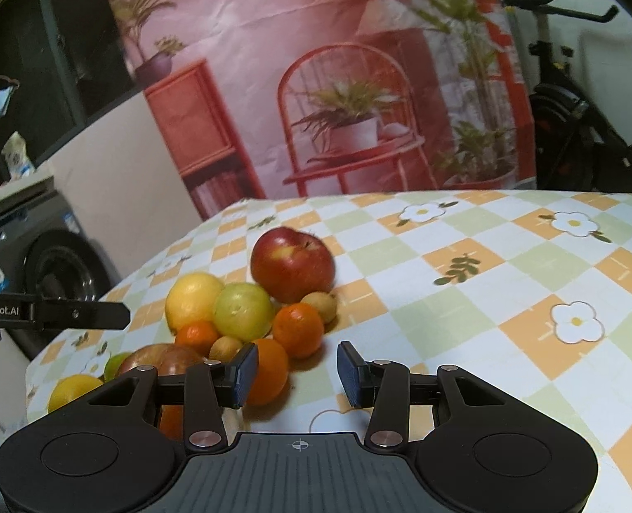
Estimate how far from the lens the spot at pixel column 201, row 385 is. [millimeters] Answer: ~78mm.
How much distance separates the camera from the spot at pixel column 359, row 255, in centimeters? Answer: ~30.1cm.
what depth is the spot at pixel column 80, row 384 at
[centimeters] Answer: ~15.7cm.
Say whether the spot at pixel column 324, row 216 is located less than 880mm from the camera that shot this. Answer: Yep.
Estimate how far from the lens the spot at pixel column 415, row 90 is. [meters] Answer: ~0.804m.
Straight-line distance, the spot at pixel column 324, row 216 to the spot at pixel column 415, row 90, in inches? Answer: ~26.1in.
